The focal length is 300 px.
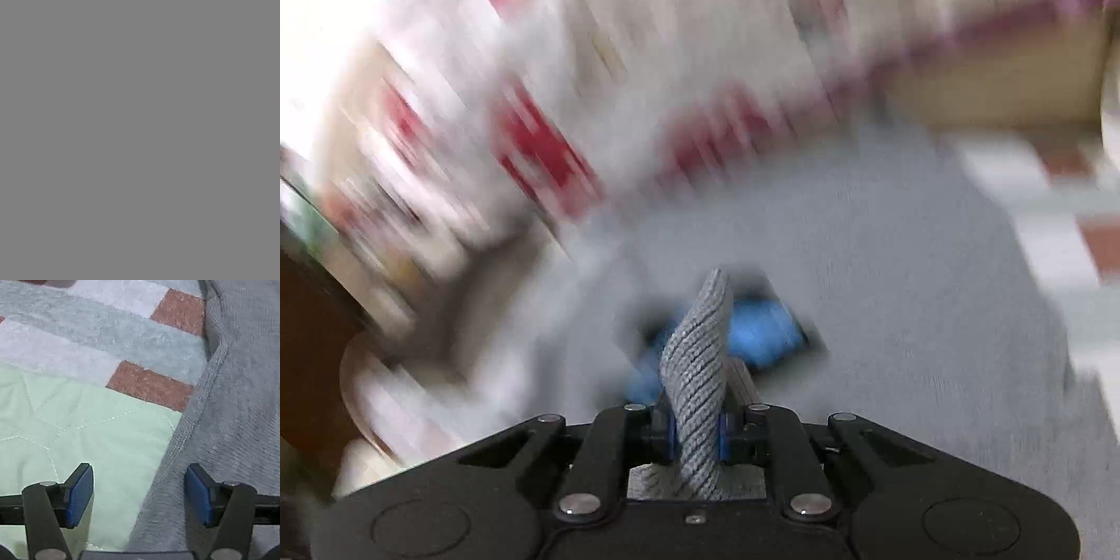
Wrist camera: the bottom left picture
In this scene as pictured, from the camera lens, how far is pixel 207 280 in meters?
0.343

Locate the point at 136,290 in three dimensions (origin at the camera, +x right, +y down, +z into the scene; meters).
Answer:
(-0.005, -0.152, 0.334)

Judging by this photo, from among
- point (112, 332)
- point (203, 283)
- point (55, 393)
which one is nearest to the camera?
point (55, 393)

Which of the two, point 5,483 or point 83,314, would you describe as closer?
point 5,483

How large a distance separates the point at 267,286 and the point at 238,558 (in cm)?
39.1

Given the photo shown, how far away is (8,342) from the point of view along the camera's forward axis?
0.902 ft

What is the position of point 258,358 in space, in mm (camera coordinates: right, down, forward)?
(117, -60, 280)

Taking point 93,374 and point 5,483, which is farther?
point 93,374

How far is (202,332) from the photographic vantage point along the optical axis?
1.018 ft

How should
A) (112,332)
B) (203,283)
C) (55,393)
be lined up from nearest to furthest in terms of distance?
(55,393) < (112,332) < (203,283)

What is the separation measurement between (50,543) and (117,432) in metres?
0.156

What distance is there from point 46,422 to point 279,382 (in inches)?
8.30

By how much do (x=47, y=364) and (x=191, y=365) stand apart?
134mm

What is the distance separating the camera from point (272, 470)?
210 millimetres

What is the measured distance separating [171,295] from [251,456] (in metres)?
0.219

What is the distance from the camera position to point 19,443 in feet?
0.672

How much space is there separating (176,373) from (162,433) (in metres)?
0.070

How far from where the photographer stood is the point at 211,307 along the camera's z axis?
31.4 centimetres

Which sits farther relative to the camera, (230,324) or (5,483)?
(230,324)

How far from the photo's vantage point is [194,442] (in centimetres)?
20.7

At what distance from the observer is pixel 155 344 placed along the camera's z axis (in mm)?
291

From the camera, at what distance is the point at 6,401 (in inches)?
8.89

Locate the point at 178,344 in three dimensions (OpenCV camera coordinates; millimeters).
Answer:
(38, -75, 295)
